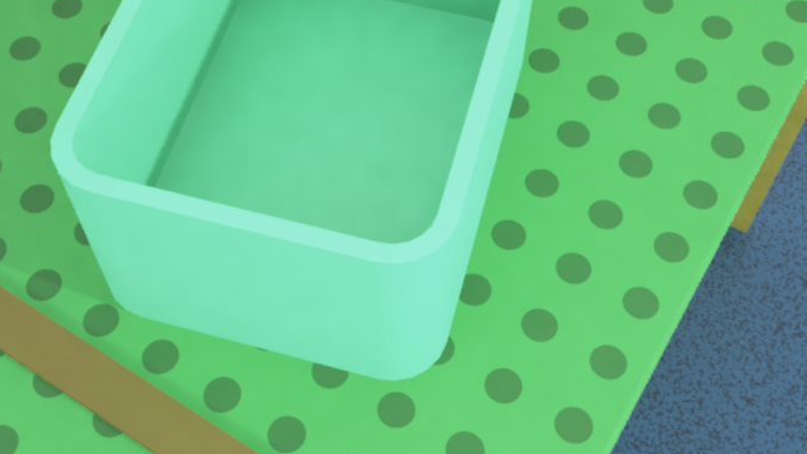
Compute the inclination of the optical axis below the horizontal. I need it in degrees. 60
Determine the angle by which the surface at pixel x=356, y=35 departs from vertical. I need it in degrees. 90
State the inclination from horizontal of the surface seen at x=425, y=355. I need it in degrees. 90
